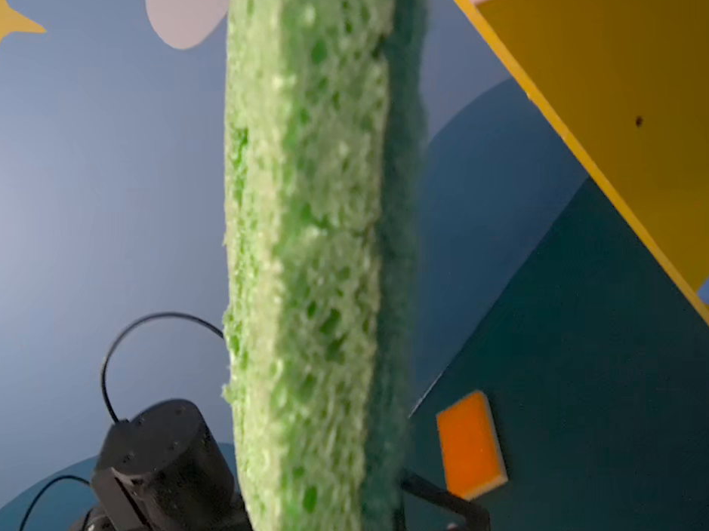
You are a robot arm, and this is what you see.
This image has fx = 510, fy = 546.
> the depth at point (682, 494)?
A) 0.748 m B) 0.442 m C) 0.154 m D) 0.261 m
B
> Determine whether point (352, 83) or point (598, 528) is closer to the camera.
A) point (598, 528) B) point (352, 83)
B
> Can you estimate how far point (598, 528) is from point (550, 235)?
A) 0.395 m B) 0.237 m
A
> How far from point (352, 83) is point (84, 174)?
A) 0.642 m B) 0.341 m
A
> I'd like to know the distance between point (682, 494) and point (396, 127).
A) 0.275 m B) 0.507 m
B
